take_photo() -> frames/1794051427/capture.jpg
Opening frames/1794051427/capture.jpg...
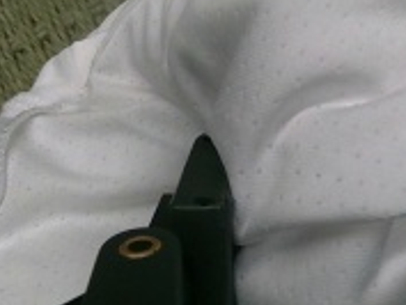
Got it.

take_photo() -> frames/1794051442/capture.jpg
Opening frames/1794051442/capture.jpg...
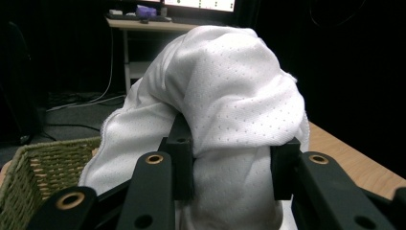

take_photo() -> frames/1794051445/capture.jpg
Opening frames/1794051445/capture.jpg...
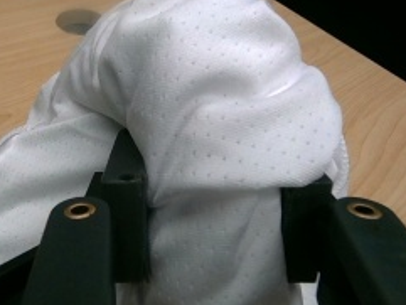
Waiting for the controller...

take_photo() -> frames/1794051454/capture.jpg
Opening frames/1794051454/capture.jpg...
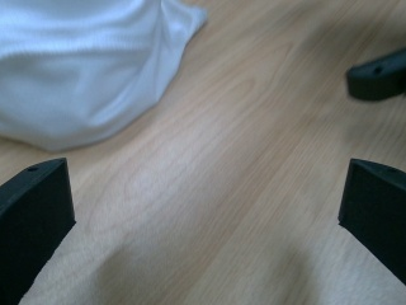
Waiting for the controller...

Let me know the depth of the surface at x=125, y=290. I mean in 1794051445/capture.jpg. 8.8cm.
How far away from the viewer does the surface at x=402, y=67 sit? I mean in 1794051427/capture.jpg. The depth is 7.8cm.
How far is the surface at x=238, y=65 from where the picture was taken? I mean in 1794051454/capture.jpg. Depth: 17.9cm.
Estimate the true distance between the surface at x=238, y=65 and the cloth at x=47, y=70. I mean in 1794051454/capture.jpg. They're about 11.4cm apart.
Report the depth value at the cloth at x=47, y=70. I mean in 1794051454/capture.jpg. 10.9cm or so.
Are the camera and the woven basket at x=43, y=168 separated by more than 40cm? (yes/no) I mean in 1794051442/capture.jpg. no
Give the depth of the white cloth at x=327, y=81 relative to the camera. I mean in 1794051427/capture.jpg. About 7.9cm.
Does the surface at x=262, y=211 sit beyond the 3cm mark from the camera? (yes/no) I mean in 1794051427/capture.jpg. yes
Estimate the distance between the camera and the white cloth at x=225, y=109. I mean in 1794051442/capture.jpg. I'd say 7.8cm.
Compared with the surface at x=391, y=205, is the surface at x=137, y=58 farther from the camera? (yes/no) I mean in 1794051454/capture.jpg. yes
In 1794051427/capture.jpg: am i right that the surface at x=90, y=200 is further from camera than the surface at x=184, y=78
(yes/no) yes
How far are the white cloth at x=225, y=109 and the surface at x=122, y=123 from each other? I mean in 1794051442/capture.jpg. Roughly 6.4cm.
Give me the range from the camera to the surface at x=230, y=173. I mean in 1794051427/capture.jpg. The depth is 8.6cm.
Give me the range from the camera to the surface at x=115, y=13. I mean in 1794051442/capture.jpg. 136.2cm or so.
